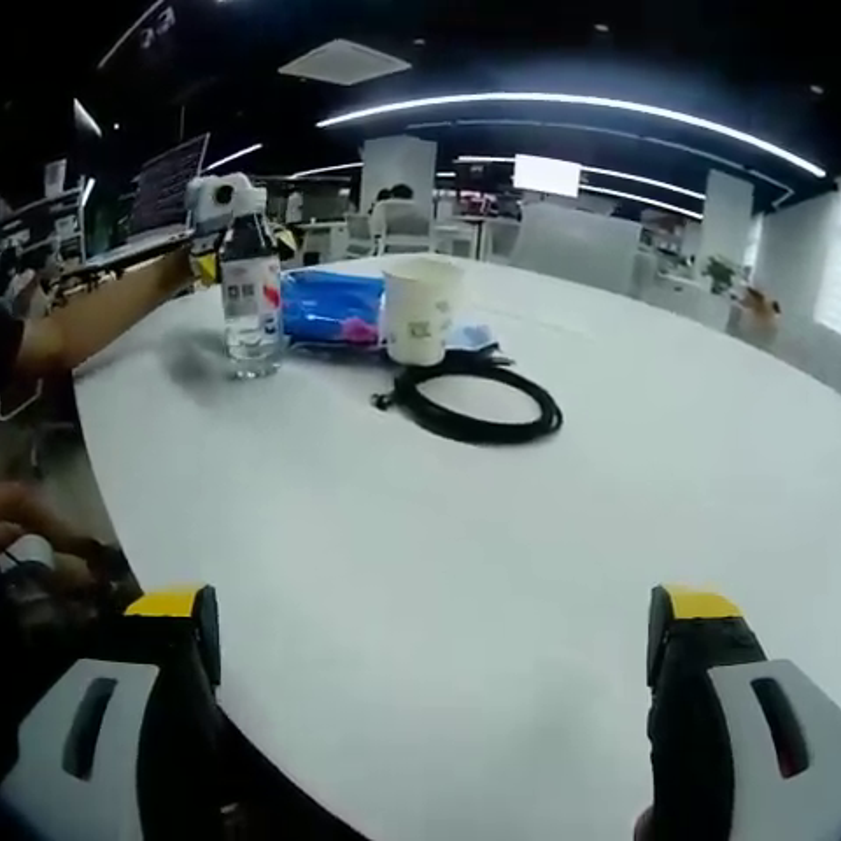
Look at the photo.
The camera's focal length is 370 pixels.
A tray lid slides in from the camera's right side. Which is hidden first: the bottle located at (246, 258) or the white paper cup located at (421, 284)? Answer in JSON. -> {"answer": "the white paper cup"}
A crop window is centered on the white paper cup. To re-center it on the bottle located at (246, 258), which way should it slide, right or left? Answer in JSON. -> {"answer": "left"}
